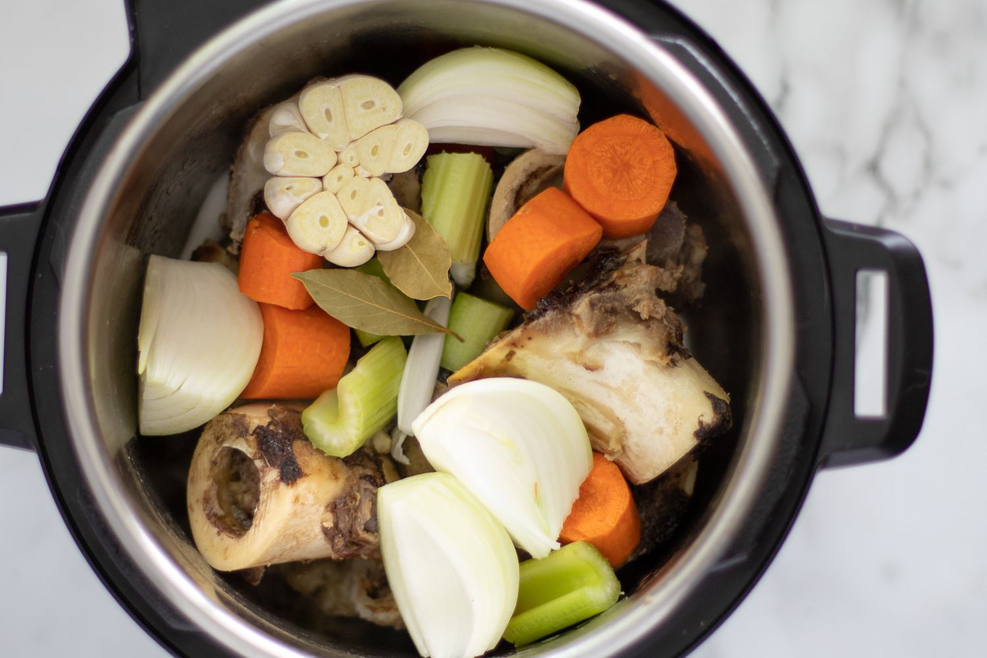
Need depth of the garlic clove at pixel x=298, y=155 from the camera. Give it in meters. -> About 0.36 meters
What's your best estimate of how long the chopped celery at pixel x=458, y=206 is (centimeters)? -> About 5 centimeters
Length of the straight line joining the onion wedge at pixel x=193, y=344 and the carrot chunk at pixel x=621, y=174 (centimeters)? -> About 16 centimeters
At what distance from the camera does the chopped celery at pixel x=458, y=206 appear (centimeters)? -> About 38 centimeters
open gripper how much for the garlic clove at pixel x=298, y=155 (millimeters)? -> About 15 millimeters
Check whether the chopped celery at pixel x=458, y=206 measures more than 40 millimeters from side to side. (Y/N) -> N
